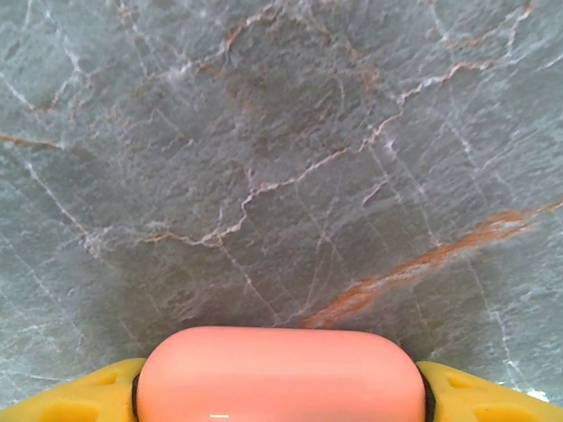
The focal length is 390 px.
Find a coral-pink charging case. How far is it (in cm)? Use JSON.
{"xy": [247, 403], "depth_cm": 7.3}
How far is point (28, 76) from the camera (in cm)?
6.9
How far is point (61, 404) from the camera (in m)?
0.070
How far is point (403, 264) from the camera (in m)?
0.082
